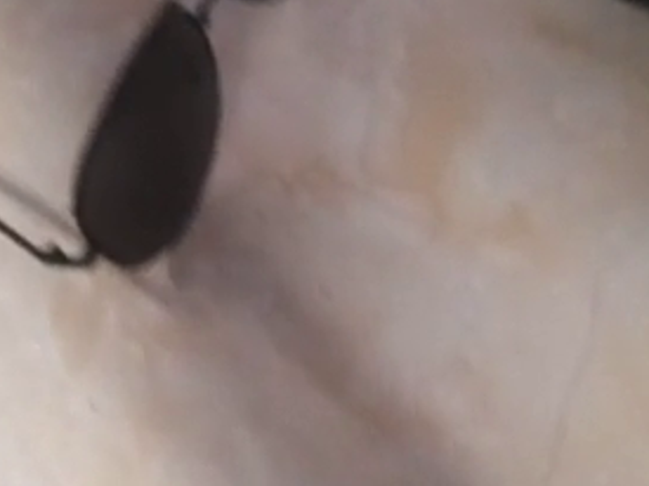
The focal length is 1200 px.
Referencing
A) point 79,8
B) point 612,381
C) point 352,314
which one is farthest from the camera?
point 79,8

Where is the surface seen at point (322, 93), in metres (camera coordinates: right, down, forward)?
(-0.001, -0.040, 0.320)

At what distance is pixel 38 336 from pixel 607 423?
147 millimetres

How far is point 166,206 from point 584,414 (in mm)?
111

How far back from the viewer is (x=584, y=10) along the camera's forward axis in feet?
1.01

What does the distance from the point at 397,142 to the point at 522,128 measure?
3.2 centimetres

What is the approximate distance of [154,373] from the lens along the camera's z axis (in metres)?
0.30

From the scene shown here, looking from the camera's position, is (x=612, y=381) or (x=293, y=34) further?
(x=293, y=34)

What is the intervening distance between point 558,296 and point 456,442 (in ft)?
0.14

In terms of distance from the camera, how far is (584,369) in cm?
26.5

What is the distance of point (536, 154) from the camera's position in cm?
29.3

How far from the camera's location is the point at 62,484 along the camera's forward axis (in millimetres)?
289

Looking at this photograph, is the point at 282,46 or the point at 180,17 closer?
the point at 180,17

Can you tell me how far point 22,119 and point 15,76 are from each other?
0.02 m

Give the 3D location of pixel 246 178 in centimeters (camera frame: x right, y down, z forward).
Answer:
(-2.0, -1.7, 31.4)

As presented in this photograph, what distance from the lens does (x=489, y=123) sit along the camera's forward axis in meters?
0.30

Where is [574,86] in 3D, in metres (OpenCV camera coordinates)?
(0.063, -0.039, 0.299)

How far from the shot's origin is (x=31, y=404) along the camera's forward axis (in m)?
0.30

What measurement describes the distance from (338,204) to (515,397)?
0.07 meters

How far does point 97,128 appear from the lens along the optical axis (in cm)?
26.0

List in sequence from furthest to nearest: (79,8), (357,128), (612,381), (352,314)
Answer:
(79,8)
(357,128)
(352,314)
(612,381)

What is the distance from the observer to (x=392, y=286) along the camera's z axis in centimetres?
28.8
